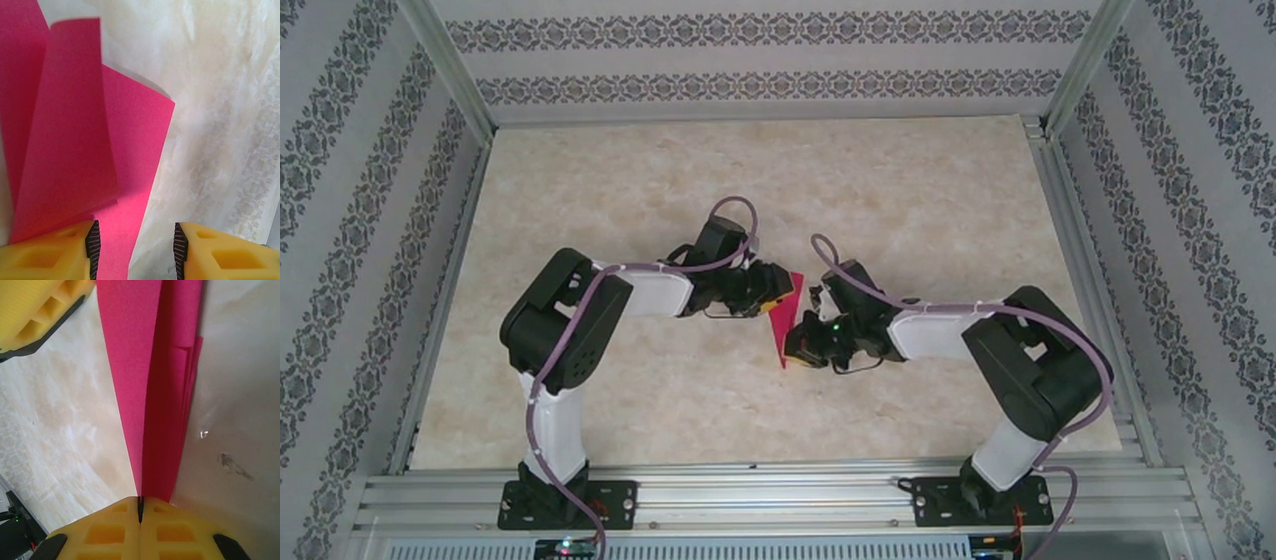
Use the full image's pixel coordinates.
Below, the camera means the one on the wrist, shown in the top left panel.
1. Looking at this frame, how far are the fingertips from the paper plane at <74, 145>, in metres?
about 0.041 m
